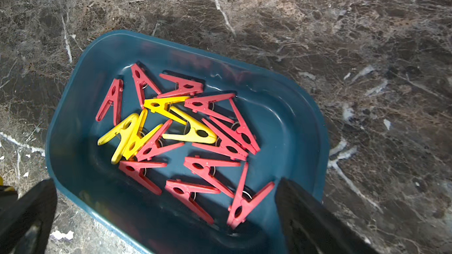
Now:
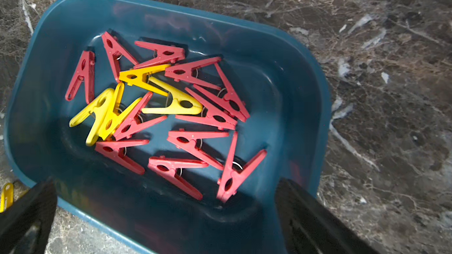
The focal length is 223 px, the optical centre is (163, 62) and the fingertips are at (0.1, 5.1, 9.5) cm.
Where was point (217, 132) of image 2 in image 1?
[229, 161]
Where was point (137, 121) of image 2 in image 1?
[158, 145]
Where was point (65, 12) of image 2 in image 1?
[103, 47]
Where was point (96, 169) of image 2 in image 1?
[118, 186]
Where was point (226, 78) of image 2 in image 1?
[239, 112]
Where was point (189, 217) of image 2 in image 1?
[200, 240]
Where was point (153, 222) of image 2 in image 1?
[168, 239]
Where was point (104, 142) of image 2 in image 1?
[127, 162]
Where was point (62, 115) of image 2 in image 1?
[91, 133]
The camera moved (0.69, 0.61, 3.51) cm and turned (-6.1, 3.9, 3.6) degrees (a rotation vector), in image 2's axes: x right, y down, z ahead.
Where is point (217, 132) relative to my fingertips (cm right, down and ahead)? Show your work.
In image 1: (229, 161)
Lens distortion: small
Without the rotation = (229, 161) rotated by (6.1, -3.9, -3.6) degrees = (216, 129)
Shift in y = 129 - 132 = -3 px, too small to triangulate
Depth ≈ 20.5 cm
Right of the camera ≈ 5.0 cm
Down from the camera ≈ 6.0 cm
Offset = (right, down, depth) - fingertips = (5.0, 6.0, 20.5) - (0.1, 5.1, 9.5) = (4.9, 0.9, 11.0) cm
Would closing now pinch that exact spot? no
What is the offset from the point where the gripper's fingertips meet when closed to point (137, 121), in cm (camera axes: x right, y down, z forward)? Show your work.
In image 1: (158, 145)
Lens distortion: small, but non-square pixels can throw off triangulation
Depth ≈ 22.5 cm
Right of the camera ≈ -2.6 cm
Down from the camera ≈ 5.6 cm
Offset = (right, down, depth) - fingertips = (-2.6, 5.6, 22.5) - (0.1, 5.1, 9.5) = (-2.7, 0.5, 13.0) cm
Would closing now pinch that exact spot? no
